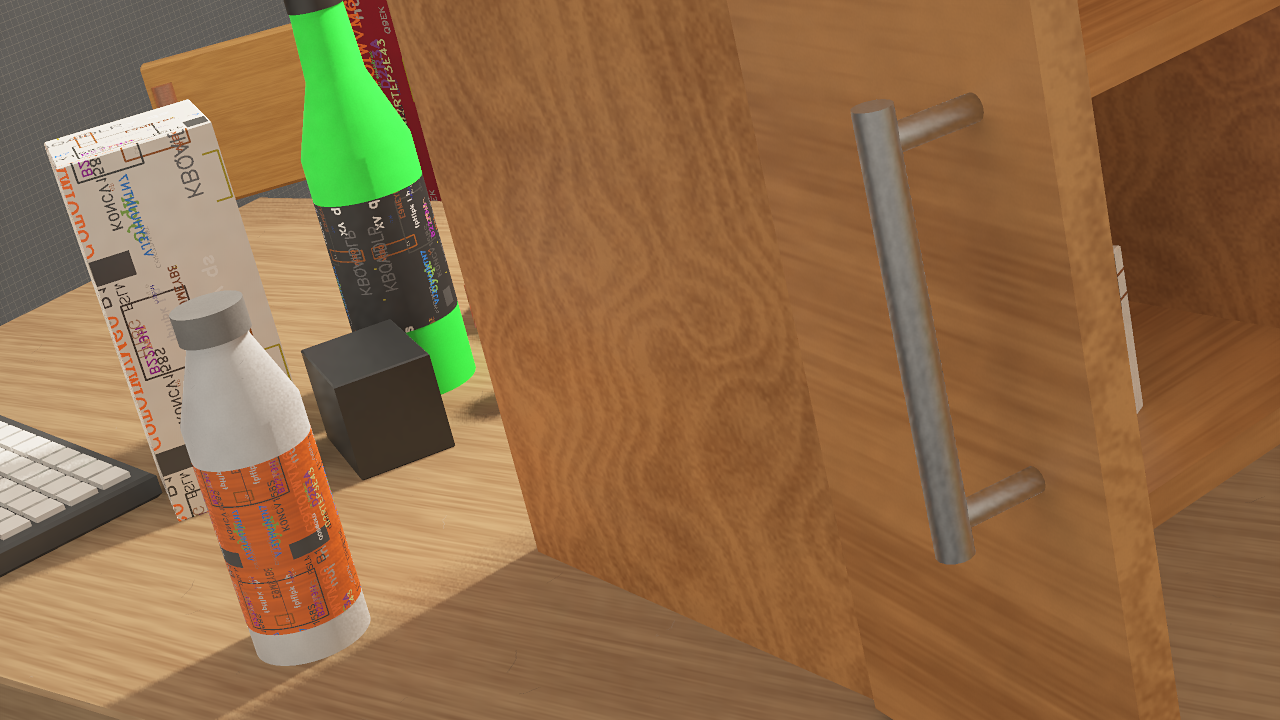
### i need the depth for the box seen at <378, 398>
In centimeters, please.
96.9 centimetres from the camera.

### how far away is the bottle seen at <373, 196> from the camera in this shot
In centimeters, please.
101.9 centimetres or so.

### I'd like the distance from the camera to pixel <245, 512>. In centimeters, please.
Somewhere near 78.8 centimetres.

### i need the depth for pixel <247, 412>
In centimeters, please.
That's 77.6 centimetres.

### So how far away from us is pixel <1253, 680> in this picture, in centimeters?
Maybe 65.2 centimetres.

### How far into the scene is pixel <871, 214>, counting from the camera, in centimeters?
The camera is 49.4 centimetres from pixel <871, 214>.

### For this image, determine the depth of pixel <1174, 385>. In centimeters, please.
Pixel <1174, 385> sits about 83.6 centimetres away.

